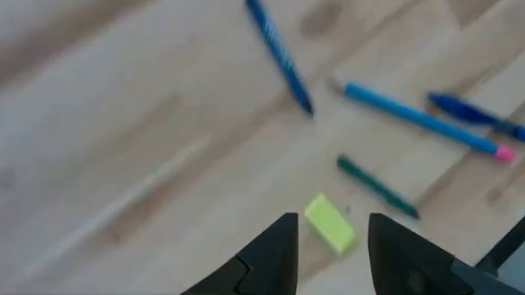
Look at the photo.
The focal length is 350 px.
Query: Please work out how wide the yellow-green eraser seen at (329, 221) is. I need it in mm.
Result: 23 millimetres.
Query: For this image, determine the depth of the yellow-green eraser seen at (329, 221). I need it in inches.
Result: 10.2 inches.
